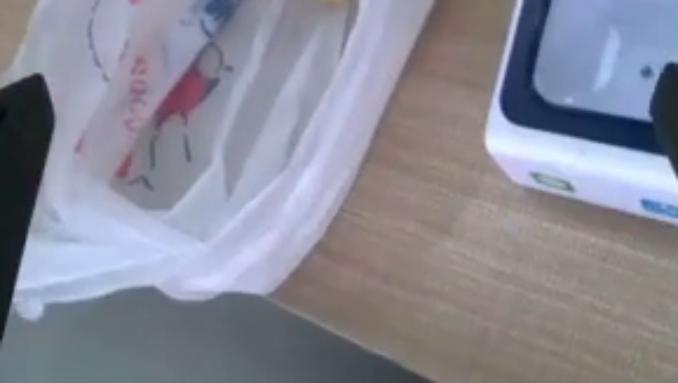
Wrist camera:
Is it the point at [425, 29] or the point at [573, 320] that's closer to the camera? point at [573, 320]
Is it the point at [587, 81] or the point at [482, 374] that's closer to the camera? point at [587, 81]
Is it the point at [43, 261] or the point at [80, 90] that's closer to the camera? point at [43, 261]
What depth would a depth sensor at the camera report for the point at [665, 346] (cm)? 32.6
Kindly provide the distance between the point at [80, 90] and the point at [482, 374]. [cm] 26.4
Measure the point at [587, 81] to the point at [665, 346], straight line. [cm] 11.4
